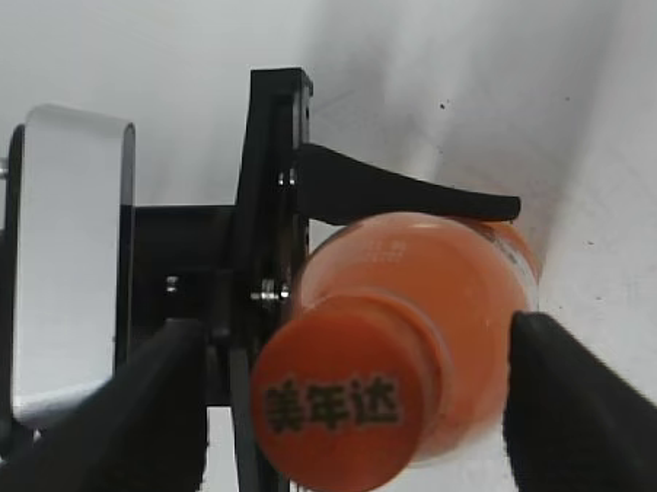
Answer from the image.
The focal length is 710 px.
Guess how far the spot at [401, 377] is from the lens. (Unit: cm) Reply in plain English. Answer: In camera coordinates, the spot at [401, 377] has a depth of 11.1 cm.
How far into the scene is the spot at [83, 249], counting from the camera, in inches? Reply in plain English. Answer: The range from the camera to the spot at [83, 249] is 6.5 in.
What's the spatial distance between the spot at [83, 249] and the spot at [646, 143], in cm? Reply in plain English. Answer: The actual distance between the spot at [83, 249] and the spot at [646, 143] is close to 25.4 cm.
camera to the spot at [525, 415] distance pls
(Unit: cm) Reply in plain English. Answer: From the viewpoint of this photo, the spot at [525, 415] is 10.7 cm away.
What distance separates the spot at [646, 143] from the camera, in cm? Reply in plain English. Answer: The camera sees the spot at [646, 143] at a depth of 31.6 cm.
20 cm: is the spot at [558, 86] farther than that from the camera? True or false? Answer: True.
